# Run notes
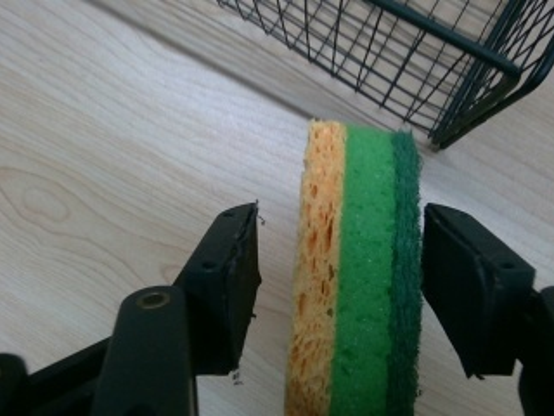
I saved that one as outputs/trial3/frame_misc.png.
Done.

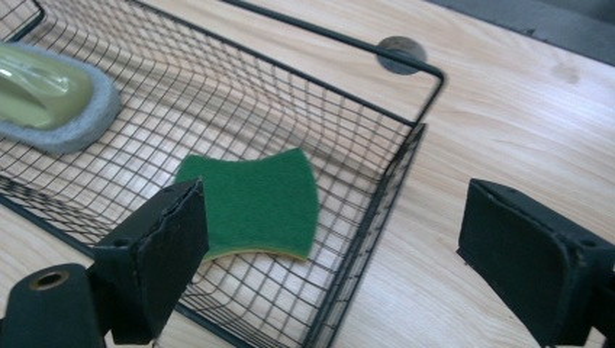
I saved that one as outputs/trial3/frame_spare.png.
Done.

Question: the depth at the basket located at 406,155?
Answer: 18.0 centimeters

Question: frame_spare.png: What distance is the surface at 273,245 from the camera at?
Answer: 19.8 centimeters

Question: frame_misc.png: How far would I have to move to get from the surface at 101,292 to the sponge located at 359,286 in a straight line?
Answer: 14.9 centimeters

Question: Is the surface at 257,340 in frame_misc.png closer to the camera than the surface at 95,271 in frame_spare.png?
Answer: no

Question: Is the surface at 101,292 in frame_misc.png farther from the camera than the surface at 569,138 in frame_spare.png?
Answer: no

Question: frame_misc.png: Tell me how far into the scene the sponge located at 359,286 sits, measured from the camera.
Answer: 7.4 centimeters

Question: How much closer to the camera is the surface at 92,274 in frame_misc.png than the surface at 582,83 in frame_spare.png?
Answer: 10.6 centimeters

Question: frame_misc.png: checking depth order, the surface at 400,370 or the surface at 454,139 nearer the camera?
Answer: the surface at 400,370

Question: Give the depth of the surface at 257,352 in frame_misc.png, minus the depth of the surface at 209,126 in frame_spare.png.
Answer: -9.2 centimeters

